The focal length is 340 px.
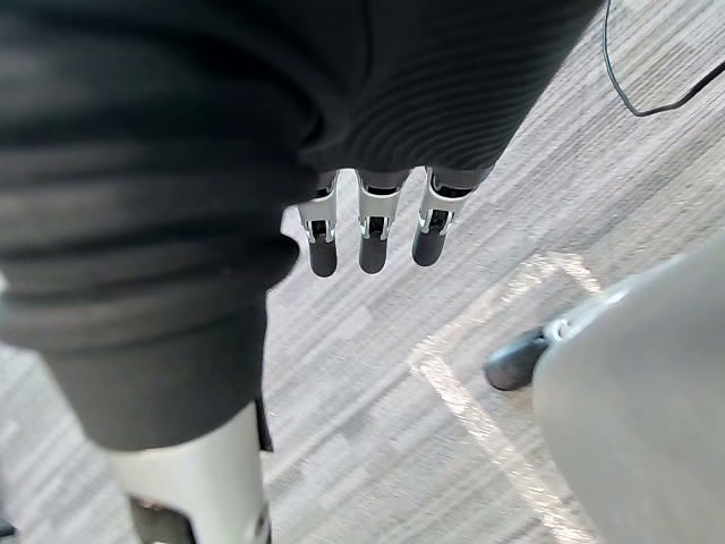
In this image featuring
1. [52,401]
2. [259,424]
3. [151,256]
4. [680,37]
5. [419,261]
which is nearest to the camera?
[151,256]

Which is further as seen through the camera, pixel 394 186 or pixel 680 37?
pixel 680 37

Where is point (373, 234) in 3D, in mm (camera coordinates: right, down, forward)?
(9, -23, 152)

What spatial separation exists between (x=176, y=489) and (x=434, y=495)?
0.592m

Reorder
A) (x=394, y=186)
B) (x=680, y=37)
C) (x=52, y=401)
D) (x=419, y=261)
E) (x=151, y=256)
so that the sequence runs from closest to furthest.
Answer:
(x=151, y=256), (x=394, y=186), (x=419, y=261), (x=680, y=37), (x=52, y=401)

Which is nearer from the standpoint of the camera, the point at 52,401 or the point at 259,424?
the point at 259,424

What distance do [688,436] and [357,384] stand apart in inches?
19.21

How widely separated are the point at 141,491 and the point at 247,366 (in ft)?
0.092

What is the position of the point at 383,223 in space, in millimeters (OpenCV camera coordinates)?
(13, -26, 146)

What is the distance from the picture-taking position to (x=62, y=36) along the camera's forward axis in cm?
3.6

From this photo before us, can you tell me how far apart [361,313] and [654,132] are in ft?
1.710

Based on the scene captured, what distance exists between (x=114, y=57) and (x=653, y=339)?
0.740ft

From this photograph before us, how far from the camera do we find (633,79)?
1.681 feet

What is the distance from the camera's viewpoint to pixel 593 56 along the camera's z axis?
0.535 meters

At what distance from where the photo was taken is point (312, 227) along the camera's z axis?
0.146 meters

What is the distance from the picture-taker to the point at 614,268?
49.5 cm

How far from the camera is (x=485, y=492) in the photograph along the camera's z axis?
520 mm

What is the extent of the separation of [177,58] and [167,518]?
72 mm

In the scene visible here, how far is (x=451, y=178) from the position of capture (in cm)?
9.5

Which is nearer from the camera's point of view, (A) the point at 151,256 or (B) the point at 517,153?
(A) the point at 151,256

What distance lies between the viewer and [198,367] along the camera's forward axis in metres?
0.057

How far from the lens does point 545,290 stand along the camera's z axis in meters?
0.521

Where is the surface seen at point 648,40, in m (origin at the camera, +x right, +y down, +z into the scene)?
(0.452, -0.374, 0.509)
